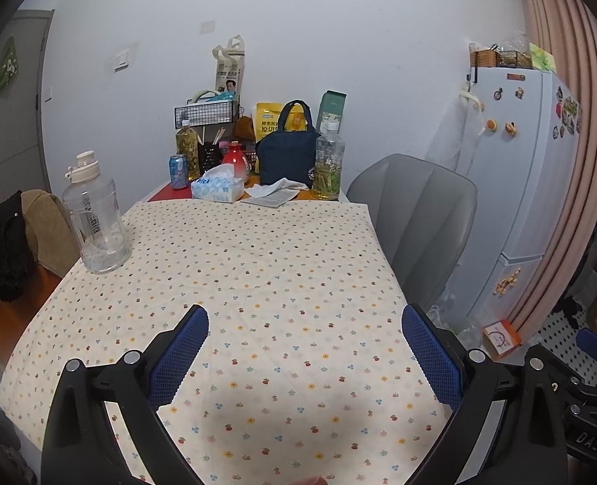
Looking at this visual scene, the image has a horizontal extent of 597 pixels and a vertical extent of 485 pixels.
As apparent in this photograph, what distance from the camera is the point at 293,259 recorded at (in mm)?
460

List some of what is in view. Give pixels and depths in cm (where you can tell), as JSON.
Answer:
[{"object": "clear water jug", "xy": [96, 222]}, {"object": "can", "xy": [179, 171], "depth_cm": 72.6}, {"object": "tissue box", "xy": [217, 188], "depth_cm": 63.7}, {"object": "navy bag", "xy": [290, 151], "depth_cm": 73.5}, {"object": "flowered tablecloth", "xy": [264, 282], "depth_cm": 39.8}, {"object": "crumpled white tissue", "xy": [281, 183], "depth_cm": 74.5}]

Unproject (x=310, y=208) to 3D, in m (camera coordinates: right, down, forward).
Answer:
(0.032, -0.093, 0.659)

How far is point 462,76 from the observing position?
833 millimetres

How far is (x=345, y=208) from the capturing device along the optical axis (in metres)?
0.674

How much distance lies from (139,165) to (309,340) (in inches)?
47.44

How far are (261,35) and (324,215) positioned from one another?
0.864 m

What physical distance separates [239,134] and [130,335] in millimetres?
888

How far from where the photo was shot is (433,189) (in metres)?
0.681

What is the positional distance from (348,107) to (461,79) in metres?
0.678

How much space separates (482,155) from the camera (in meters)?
0.875

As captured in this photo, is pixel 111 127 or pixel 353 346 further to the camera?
pixel 111 127

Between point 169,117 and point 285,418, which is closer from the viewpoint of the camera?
point 285,418

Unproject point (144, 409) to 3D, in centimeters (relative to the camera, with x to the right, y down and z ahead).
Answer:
(-4.1, 4.4, 4.3)

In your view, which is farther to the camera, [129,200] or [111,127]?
[129,200]

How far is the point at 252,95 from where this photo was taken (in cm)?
91.8

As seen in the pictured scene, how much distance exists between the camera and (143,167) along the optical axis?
1.019m

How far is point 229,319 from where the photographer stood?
0.324 metres
